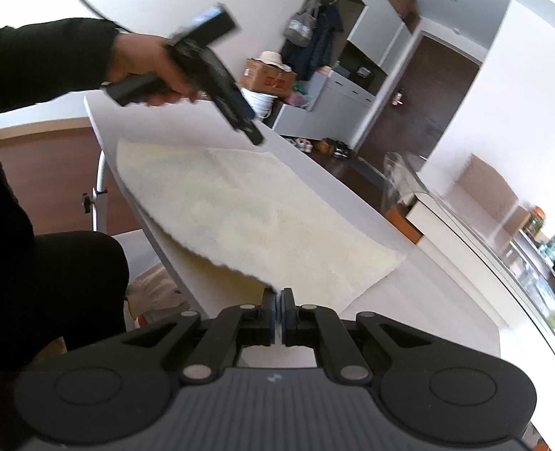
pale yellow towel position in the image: (259, 219)
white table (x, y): (400, 305)
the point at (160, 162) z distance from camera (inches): 10.2
